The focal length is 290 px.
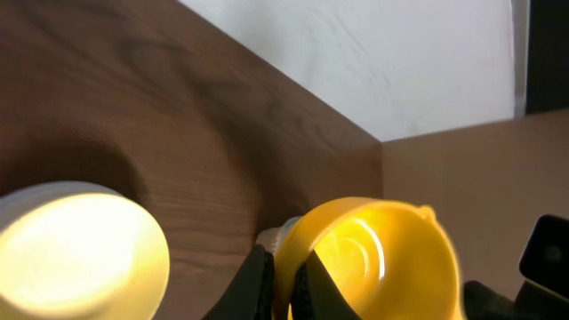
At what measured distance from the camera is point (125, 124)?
0.31 metres

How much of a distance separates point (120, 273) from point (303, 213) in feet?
1.18

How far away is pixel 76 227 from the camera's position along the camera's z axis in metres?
0.22

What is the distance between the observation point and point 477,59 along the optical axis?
50.6cm

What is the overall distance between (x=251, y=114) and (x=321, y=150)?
22.7 cm

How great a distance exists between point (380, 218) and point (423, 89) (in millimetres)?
577

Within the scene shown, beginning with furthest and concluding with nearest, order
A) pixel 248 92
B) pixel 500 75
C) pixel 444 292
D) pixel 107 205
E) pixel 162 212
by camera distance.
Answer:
1. pixel 500 75
2. pixel 248 92
3. pixel 162 212
4. pixel 107 205
5. pixel 444 292

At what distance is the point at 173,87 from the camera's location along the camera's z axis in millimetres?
365

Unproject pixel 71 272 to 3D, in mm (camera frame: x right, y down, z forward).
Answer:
(-168, 88, 223)

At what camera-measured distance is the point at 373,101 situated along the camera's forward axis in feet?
2.22

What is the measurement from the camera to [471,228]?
2.444 ft

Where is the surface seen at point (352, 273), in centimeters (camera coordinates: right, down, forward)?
(3.0, 5.1, 12.9)

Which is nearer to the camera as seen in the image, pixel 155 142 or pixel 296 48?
pixel 155 142

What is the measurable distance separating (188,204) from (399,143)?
74.6 centimetres

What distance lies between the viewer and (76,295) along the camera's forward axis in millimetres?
224

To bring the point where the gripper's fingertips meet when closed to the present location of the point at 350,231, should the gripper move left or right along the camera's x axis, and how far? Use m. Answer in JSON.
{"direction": "right", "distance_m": 0.029}

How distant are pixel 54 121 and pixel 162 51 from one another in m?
0.15

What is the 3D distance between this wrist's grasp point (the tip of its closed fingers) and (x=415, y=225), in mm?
62

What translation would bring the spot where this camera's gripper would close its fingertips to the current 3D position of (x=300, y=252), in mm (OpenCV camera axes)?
(5, -8, -13)

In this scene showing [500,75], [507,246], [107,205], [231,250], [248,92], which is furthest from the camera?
[507,246]

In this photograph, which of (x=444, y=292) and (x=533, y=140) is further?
(x=533, y=140)

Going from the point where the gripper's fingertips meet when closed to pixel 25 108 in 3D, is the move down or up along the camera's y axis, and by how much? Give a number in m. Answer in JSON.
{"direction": "up", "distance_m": 0.078}

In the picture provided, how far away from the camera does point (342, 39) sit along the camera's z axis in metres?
0.46

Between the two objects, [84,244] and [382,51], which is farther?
[382,51]

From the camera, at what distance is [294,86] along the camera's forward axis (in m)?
0.59

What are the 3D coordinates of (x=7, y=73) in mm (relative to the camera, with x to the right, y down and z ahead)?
(-233, -73, 239)

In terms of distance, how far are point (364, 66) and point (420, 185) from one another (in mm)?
473
